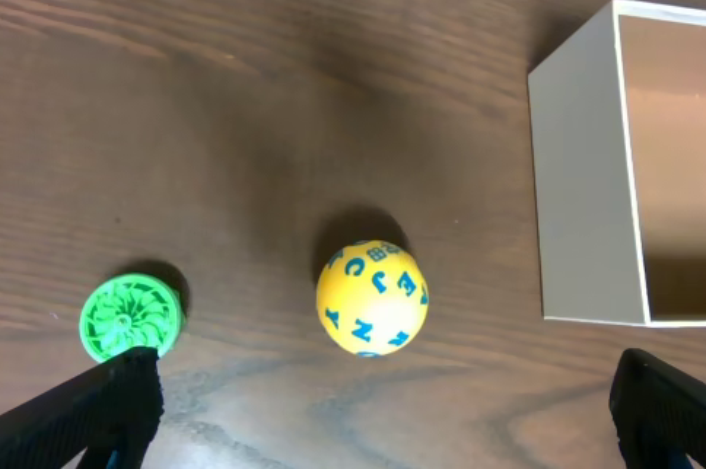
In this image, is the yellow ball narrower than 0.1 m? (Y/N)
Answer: Y
